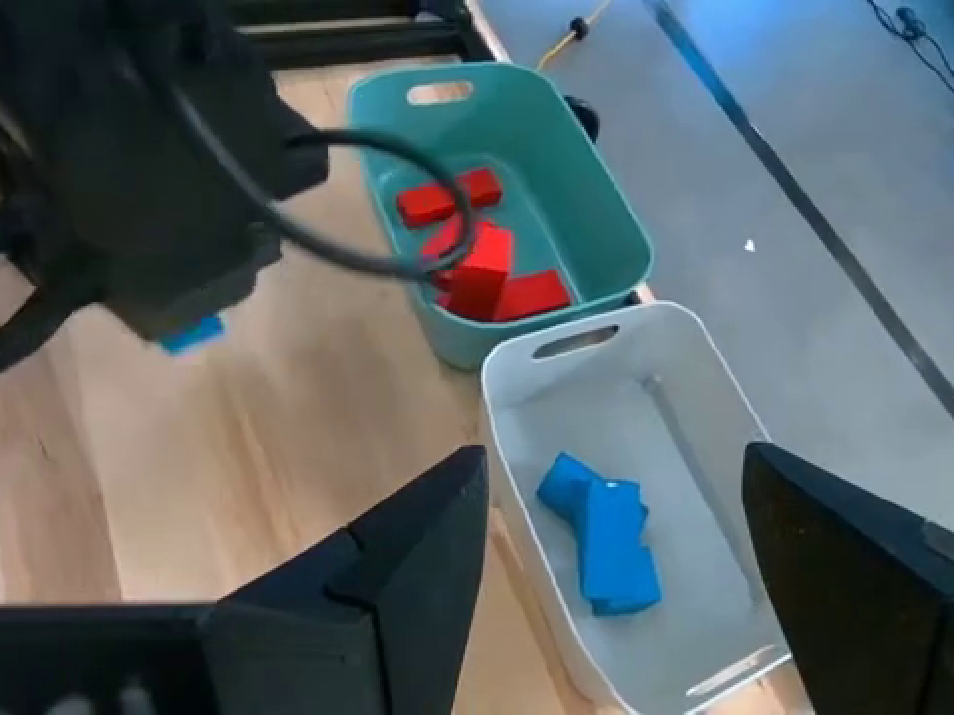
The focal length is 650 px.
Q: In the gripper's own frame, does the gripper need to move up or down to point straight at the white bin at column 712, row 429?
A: It's down.
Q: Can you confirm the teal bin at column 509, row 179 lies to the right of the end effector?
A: Nope
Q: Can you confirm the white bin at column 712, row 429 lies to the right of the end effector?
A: Yep
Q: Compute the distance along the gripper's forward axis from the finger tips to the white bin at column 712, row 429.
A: Something like 10.1 inches.
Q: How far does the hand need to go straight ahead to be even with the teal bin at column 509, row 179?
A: Approx. 16.8 inches.
